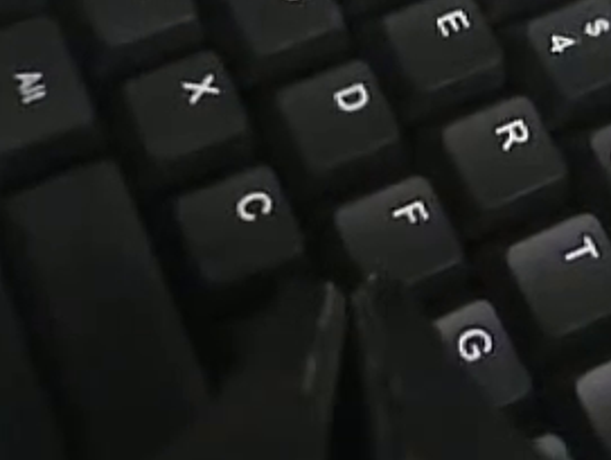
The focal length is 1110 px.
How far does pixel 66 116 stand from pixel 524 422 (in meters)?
0.07

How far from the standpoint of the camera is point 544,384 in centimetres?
14.7

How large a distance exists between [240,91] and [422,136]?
0.03 m

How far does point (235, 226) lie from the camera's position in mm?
149

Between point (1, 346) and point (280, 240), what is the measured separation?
0.04 meters

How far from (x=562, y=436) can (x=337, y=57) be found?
0.06m

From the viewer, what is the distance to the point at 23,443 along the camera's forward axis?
143 millimetres

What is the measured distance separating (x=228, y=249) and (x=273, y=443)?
65mm

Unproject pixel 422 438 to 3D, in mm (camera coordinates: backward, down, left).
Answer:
(-84, 15, -9)

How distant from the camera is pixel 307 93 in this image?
15.5 centimetres

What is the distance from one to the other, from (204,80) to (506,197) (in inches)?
1.77

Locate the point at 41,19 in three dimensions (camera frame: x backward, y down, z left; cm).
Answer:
(-15.7, -3.0, 3.7)

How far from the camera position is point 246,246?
0.15 m

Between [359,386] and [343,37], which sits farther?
[343,37]

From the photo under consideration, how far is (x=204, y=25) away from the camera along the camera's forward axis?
0.524ft

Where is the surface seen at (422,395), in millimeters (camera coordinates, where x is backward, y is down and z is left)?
(-91, 13, -9)

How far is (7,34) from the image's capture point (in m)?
0.16

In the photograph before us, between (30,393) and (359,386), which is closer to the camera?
(359,386)

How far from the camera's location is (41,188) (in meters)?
0.15

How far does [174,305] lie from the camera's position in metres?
0.15
